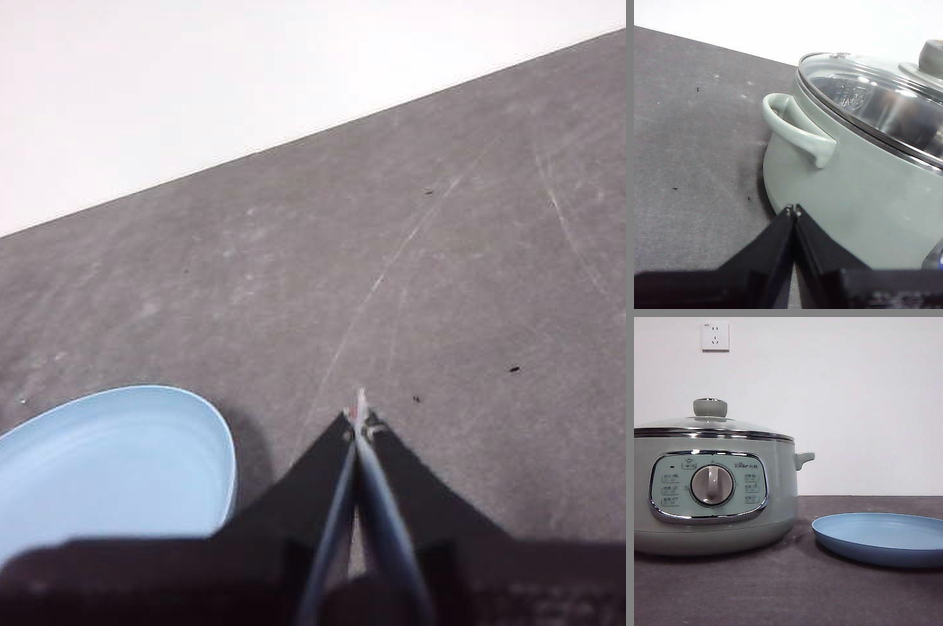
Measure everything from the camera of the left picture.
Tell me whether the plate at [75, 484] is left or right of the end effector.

My answer: left.

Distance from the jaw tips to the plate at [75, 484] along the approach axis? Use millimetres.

Estimated 151 millimeters.

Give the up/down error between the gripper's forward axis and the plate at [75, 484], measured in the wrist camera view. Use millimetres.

Nudge it 132 millimeters down.

